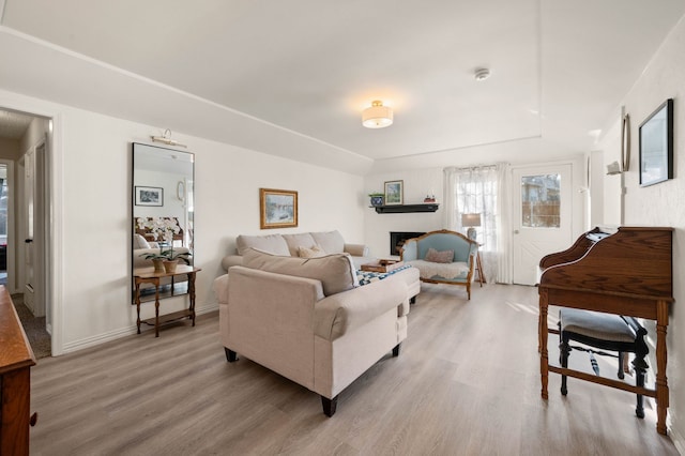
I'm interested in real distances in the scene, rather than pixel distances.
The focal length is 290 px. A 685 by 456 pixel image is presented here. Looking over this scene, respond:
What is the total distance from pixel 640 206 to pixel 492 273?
3442 millimetres

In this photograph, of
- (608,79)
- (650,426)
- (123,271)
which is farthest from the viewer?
(123,271)

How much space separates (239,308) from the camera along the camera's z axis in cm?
233

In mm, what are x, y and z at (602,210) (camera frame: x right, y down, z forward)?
(3578, -243, 4043)

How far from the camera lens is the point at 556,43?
2.02 metres

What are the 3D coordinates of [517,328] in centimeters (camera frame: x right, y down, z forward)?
(191, 109, 321)

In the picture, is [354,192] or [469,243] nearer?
[469,243]

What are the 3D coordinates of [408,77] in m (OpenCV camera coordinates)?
(0.58, -1.33, 2.59)

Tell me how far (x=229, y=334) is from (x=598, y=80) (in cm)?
378

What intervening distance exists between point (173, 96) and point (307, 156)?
250cm

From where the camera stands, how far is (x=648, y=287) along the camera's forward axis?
5.58ft

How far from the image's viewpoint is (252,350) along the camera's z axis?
224 centimetres

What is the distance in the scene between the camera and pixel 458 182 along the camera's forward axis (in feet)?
19.3

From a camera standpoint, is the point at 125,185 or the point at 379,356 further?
the point at 125,185

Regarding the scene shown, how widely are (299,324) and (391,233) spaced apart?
5.06m

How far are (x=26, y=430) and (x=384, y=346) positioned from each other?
1960 mm

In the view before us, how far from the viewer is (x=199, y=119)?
3350 millimetres

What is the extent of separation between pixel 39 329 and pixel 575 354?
5.35 m

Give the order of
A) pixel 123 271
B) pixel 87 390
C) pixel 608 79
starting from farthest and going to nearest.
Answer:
pixel 123 271, pixel 608 79, pixel 87 390

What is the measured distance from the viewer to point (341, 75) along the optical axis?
254cm

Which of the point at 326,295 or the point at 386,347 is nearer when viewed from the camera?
the point at 326,295

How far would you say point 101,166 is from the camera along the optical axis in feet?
9.50

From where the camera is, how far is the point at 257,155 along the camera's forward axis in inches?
177
